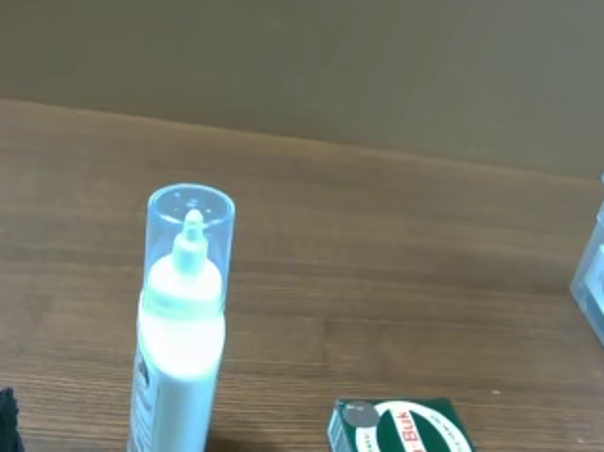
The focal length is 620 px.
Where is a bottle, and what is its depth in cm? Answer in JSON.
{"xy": [190, 222], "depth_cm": 19.3}
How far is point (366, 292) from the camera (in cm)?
42.4
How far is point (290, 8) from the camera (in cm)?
56.0
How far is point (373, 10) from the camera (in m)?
0.57
